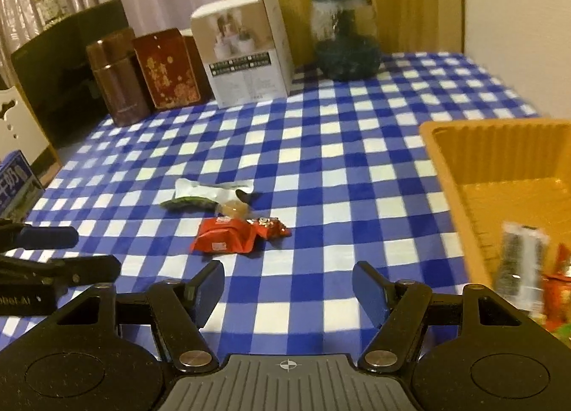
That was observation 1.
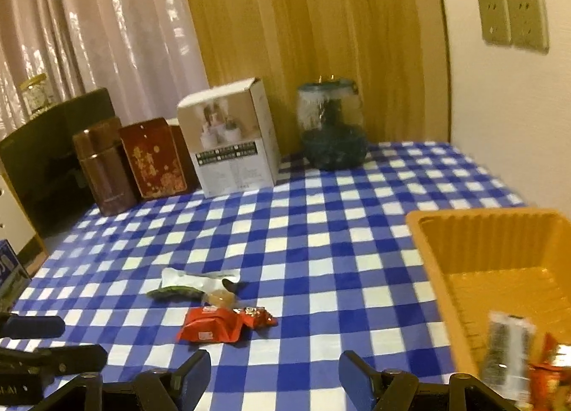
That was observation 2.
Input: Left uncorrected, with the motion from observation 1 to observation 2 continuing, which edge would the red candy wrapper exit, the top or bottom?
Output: bottom
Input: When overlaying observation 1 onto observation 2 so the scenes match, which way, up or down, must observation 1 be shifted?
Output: down
